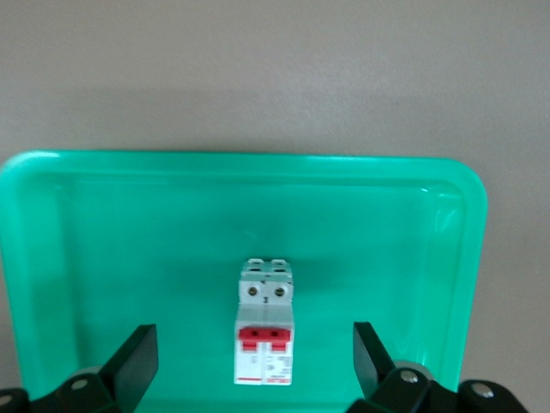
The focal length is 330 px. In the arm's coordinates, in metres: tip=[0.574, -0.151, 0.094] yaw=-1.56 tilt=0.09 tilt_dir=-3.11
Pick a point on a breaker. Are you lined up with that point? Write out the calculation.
Breaker: at (267, 335)
Where the gripper would land: (260, 272)
Offset right in the picture: about 0.005 m
Offset up in the picture: about -0.025 m
Picture right, in the arm's axes = (cos(yaw), sin(yaw)) = (cos(-1.56), sin(-1.56)) = (0.011, -1.000)
Picture up, in the arm's axes = (-sin(yaw), cos(yaw)) = (1.000, 0.011)
Move = offset right * picture right + offset up * picture up = 0.005 * (0.011, -1.000) + (-0.025) * (1.000, 0.011) = (-0.025, -0.005) m
Goal = tip + move = (0.574, -0.151) + (-0.025, -0.005) = (0.549, -0.156) m
Length of the move = sqrt((-0.025)^2 + (-0.005)^2) = 0.025 m
Lined up (within 0.02 m)? 0.025 >= 0.02, so no
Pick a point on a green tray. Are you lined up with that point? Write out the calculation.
Green tray: at (61, 224)
Where the gripper would land: (260, 272)
Offset right in the picture: about -0.152 m
Offset up in the picture: about 0.031 m
Picture right, in the arm's axes = (cos(yaw), sin(yaw)) = (cos(-1.56), sin(-1.56)) = (0.011, -1.000)
Picture up, in the arm's axes = (-sin(yaw), cos(yaw)) = (1.000, 0.011)
Move = offset right * picture right + offset up * picture up = -0.152 * (0.011, -1.000) + 0.031 * (1.000, 0.011) = (0.029, 0.152) m
Goal = tip + move = (0.574, -0.151) + (0.029, 0.152) = (0.603, 0.001) m
Length of the move = sqrt(0.029^2 + 0.152^2) = 0.155 m
Lined up (within 0.02 m)? 0.155 >= 0.02, so no
